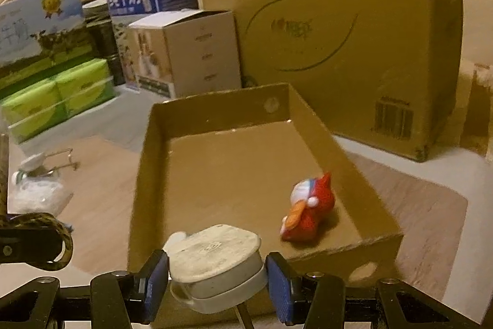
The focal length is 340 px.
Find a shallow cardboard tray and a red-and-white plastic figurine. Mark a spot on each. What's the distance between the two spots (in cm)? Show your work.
Shallow cardboard tray: at (221, 157), depth ≈ 47.7 cm
Red-and-white plastic figurine: at (312, 198), depth ≈ 30.7 cm
Difference in the image plane ≈ 9.5 cm
Depth difference = 47.7 - 30.7 = 17.0 cm
Total distance = √(difference in the image plane² + depth difference²) = √(9.5² + 17.0²) = 19.5 cm
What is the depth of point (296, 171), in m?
0.425
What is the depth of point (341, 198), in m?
0.361
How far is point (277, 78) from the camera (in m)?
0.515
